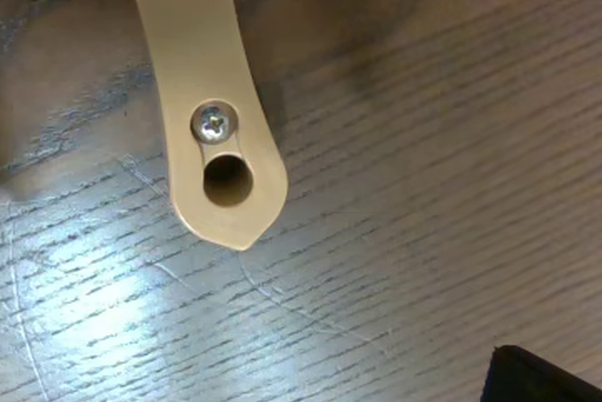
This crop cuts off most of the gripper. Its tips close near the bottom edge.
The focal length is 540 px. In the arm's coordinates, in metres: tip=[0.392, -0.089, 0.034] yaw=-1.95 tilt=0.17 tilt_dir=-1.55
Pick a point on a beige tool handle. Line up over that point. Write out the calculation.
Beige tool handle: at (229, 172)
Going straight down, the gripper lands at: (194, 268)
Gap right in the picture ≈ 0.007 m
Gap up in the picture ≈ 0.029 m
Picture right, in the arm's axes = (cos(yaw), sin(yaw)) = (cos(-1.95), sin(-1.95)) = (-0.370, -0.929)
Picture up, in the arm's axes = (-sin(yaw), cos(yaw)) = (0.929, -0.370)
Move = gap right · picture right + gap up · picture up = 0.007 · (-0.370, -0.929) + 0.029 · (0.929, -0.370) = (0.024, -0.017) m
Goal = tip + move = (0.392, -0.089) + (0.024, -0.017) = (0.416, -0.106) m
Distance to move = √(0.024² + (-0.017)²) = 0.029 m
Lined up before the move (within 0.02 m)? 0.029 ≥ 0.02, so no
